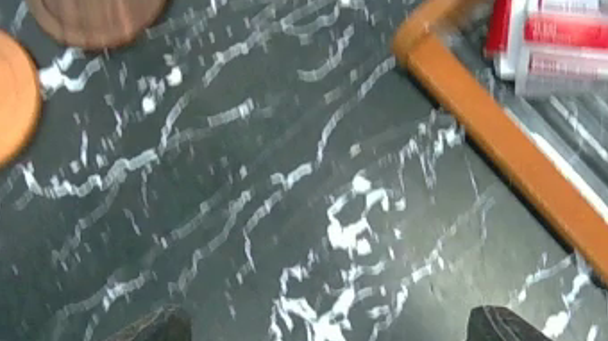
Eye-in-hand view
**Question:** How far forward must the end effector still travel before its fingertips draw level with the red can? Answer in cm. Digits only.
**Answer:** 21.0

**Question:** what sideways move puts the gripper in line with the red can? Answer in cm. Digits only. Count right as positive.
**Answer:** 11.2

